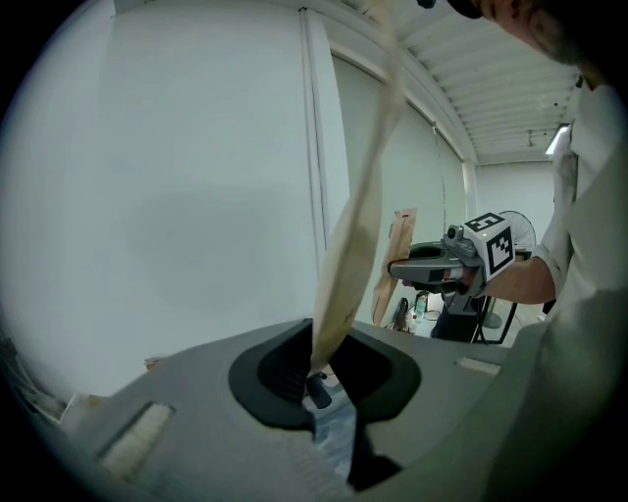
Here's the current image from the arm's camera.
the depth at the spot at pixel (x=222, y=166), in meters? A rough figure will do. Roughly 0.30 m from the viewpoint.
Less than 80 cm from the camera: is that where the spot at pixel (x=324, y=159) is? Yes
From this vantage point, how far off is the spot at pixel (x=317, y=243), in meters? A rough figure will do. Close to 0.45 m.
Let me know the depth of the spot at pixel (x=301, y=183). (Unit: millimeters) It's roughly 414 mm from the lens.
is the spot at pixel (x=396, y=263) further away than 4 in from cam Yes
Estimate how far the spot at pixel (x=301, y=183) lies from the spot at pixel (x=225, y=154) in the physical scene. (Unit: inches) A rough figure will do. 9 in
